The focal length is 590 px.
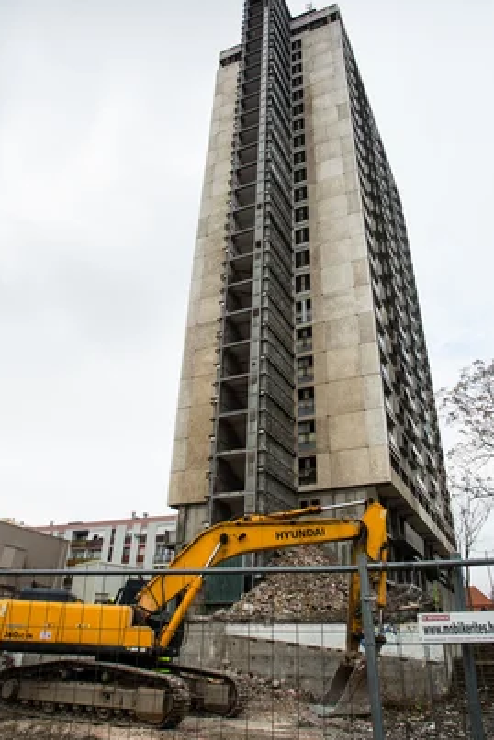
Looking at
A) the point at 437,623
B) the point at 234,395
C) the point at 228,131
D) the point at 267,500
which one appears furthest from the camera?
the point at 228,131

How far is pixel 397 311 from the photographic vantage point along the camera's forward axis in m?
52.3

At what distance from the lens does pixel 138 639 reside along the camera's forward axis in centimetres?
1206

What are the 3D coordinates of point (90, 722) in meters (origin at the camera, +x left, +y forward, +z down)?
(2.72, 11.00, 6.16)

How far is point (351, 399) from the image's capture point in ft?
128

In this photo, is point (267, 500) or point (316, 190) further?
point (316, 190)

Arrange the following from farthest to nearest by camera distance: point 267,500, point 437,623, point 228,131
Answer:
1. point 228,131
2. point 267,500
3. point 437,623

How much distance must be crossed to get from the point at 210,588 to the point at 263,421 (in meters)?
9.93

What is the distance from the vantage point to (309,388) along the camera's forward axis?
136 feet

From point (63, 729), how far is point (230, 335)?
34.0 metres

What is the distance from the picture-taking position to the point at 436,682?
14.2 meters

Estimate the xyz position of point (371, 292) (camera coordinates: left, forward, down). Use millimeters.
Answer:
(-9046, 41807, -5656)

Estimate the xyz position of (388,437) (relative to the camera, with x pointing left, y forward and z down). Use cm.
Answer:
(-911, 3779, 424)

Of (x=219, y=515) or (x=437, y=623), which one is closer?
(x=437, y=623)

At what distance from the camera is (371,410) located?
37.9 m

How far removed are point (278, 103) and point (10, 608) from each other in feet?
156

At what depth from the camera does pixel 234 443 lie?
40812 mm

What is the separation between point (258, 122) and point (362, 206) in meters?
13.0

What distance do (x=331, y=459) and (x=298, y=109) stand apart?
108 ft

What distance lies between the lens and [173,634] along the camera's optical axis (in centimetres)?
1272

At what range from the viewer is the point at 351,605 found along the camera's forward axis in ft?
31.6

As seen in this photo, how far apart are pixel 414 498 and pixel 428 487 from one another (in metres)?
10.6

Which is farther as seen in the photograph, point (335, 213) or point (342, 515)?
point (335, 213)
